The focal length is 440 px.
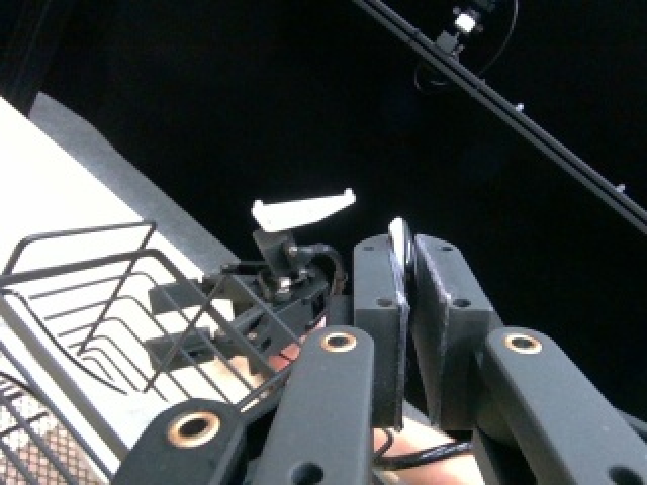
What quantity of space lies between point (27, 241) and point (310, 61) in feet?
3.725

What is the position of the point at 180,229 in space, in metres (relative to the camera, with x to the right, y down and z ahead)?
(-0.438, -0.041, 1.404)

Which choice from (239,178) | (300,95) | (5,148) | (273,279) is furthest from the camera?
(239,178)

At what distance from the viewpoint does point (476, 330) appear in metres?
0.075

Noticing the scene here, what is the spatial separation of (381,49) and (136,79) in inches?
30.77

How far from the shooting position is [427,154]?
3.751 ft

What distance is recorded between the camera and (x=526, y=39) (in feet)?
3.212

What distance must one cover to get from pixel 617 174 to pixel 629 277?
26.8 cm

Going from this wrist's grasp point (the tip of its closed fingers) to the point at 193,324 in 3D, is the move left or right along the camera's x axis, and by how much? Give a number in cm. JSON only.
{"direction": "left", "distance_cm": 9.9}

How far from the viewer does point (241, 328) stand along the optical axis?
0.922 ft

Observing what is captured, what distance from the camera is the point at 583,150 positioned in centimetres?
99.5

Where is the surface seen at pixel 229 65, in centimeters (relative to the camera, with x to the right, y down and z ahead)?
(-26.6, -50.8, 128.0)

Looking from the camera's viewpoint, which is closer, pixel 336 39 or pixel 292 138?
pixel 336 39

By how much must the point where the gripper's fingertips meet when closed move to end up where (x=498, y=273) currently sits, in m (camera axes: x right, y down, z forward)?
(0.461, 0.080, 1.052)

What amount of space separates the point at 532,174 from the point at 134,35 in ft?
3.997

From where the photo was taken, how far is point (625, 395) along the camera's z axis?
44.65 inches

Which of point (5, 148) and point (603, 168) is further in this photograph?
point (603, 168)

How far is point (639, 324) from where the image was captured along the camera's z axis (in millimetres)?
1067

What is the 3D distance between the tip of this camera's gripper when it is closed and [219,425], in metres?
0.067

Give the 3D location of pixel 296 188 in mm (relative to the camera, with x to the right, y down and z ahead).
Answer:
(-77, -160, 1318)

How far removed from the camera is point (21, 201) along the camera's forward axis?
397 mm

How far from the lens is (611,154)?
3.209 ft

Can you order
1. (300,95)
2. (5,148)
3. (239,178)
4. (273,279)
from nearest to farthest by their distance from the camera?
(273,279) < (5,148) < (300,95) < (239,178)

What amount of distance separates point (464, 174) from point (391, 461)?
922 mm

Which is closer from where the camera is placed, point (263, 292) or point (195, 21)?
point (263, 292)

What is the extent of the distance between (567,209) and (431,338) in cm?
112.9

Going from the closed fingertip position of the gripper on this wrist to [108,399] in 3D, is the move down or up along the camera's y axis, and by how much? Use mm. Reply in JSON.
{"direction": "down", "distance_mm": 61}
